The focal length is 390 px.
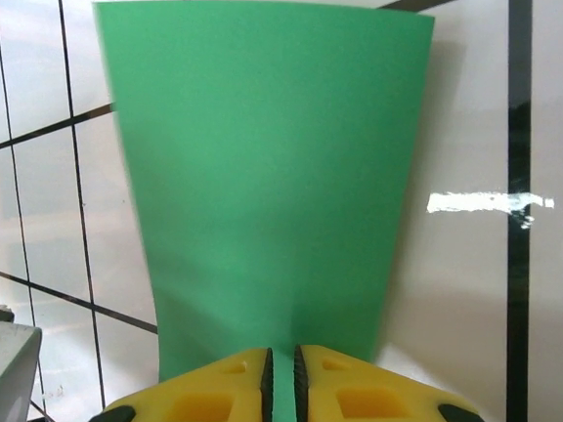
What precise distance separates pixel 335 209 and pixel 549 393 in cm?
5.7

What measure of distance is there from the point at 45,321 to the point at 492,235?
280mm

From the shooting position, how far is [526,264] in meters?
0.078

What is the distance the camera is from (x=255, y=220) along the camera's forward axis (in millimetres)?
91

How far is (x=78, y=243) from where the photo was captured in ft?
0.692

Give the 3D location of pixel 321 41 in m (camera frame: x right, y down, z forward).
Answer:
(0.007, -0.032, 0.074)

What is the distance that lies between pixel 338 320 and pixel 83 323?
0.601ft

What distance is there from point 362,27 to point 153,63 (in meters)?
0.050

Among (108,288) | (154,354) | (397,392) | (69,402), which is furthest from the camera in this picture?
(69,402)

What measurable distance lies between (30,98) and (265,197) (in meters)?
0.217

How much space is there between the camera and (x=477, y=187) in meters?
0.083

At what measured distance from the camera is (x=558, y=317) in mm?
76

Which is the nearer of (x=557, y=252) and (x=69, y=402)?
(x=557, y=252)

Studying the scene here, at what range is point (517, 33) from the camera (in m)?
0.076

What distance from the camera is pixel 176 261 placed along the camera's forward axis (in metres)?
0.108

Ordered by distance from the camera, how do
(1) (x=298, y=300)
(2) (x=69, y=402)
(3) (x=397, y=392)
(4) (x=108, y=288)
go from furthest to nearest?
(2) (x=69, y=402) → (4) (x=108, y=288) → (1) (x=298, y=300) → (3) (x=397, y=392)

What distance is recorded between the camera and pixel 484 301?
3.30 inches

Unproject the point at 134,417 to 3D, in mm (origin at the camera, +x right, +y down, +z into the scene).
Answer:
(-23, 32, 59)

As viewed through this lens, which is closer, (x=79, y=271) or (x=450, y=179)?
(x=450, y=179)

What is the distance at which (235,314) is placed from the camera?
0.101 metres

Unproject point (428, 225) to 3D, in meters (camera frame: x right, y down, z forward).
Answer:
(0.034, 0.003, 0.090)

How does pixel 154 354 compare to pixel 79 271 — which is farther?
pixel 79 271

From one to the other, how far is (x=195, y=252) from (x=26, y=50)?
0.210 meters
